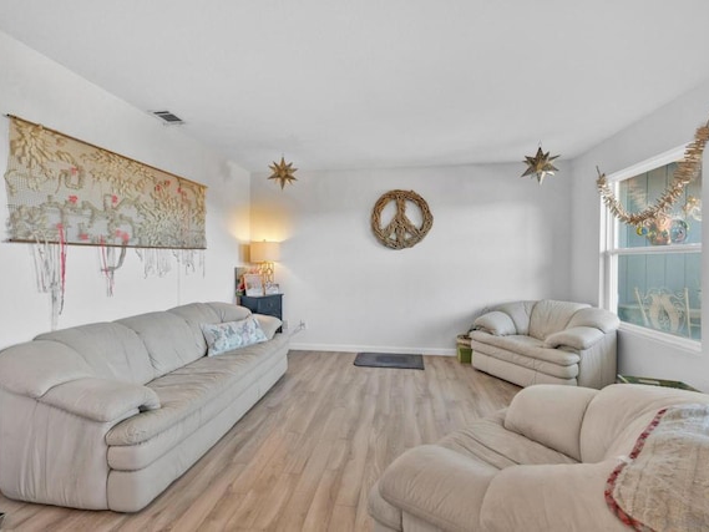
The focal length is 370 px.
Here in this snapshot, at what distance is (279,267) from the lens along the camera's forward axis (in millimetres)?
5400

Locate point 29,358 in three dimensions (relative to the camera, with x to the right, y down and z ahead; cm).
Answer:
(-176, 50, 202)

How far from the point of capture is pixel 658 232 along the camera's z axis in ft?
10.7

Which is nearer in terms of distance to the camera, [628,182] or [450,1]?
[450,1]

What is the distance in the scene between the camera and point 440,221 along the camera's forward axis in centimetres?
506

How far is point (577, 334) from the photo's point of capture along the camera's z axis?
3.51 m

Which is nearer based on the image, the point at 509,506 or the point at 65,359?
the point at 509,506

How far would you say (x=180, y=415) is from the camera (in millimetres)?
2146

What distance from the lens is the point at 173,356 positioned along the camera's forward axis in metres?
2.98

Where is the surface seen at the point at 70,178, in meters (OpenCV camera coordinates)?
(-1.95, -0.60, 2.56)

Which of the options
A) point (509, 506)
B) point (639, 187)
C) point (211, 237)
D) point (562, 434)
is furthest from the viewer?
point (211, 237)

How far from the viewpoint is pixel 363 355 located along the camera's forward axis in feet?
16.4

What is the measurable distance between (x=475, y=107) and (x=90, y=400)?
3.31 m

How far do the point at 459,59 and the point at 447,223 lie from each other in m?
2.85

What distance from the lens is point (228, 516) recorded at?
190 centimetres

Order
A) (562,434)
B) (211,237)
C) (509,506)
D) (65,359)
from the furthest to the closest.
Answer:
(211,237), (65,359), (562,434), (509,506)

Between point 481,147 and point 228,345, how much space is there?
3420 millimetres

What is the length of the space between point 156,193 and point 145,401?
6.87 feet

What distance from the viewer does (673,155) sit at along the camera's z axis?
306 centimetres

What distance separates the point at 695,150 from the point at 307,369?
4.04 meters

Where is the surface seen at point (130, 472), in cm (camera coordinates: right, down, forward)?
(-113, 104, 188)

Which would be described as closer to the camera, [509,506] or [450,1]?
[509,506]

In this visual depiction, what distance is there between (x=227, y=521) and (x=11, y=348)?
60.7 inches
